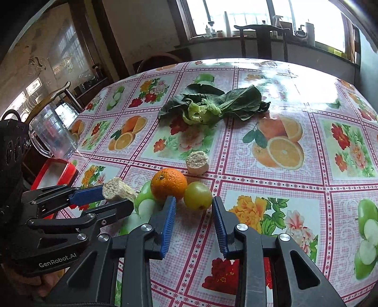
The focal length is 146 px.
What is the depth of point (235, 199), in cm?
12.8
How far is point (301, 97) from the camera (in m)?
0.174
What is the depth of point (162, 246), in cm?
7.0
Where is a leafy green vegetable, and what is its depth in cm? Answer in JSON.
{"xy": [212, 104], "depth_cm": 18.6}
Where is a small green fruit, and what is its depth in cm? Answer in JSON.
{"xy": [197, 195], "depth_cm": 12.0}
